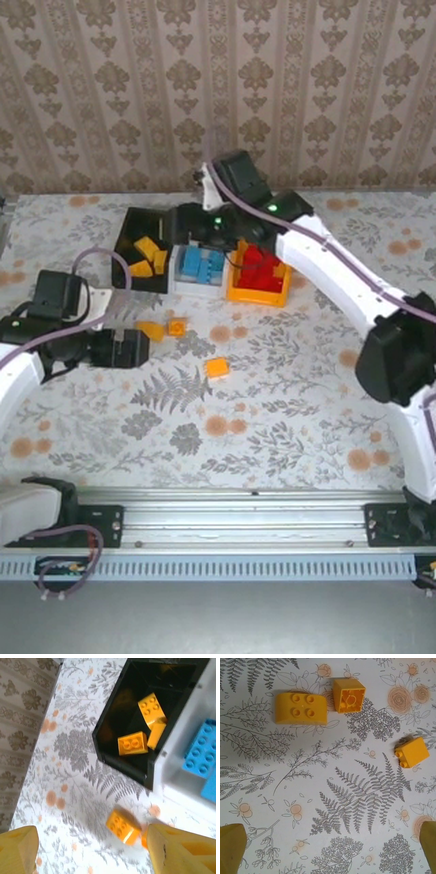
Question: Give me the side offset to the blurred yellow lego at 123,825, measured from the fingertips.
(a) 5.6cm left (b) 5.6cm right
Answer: (b) 5.6cm right

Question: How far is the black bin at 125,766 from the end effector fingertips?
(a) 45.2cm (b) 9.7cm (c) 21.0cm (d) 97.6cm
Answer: (c) 21.0cm

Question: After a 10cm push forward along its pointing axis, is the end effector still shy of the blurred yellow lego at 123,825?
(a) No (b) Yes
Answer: (b) Yes

